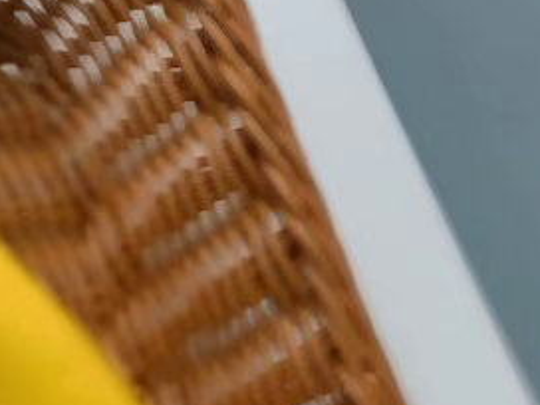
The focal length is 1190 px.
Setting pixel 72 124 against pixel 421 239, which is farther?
pixel 421 239

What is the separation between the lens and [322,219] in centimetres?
27.8

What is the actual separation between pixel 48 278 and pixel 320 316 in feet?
0.233

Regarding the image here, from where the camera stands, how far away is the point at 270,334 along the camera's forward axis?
0.276 m

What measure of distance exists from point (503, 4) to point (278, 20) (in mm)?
165

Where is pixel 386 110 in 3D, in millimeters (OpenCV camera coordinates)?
(39, -31, 407)

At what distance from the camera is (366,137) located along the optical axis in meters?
0.397

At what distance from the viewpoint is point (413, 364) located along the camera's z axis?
37.0 cm

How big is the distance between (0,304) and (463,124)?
329 millimetres

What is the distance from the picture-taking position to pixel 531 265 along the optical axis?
0.535 metres

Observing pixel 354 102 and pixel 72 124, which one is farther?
pixel 354 102

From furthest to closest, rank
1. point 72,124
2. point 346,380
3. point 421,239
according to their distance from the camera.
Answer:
point 421,239 > point 72,124 > point 346,380

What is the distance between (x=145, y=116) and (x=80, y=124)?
23mm

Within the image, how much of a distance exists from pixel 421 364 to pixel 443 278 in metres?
0.034

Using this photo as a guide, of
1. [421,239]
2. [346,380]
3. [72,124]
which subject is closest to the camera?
[346,380]

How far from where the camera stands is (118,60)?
0.298 m

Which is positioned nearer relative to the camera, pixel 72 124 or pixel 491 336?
pixel 72 124

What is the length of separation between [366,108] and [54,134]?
0.127m

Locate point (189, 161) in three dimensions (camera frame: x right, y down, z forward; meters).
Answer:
(-0.019, -0.010, 0.286)

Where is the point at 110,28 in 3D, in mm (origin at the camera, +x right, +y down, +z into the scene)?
(-39, -42, 299)

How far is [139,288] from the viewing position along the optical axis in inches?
11.64

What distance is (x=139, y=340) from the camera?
0.966ft

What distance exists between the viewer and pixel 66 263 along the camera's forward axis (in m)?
0.299
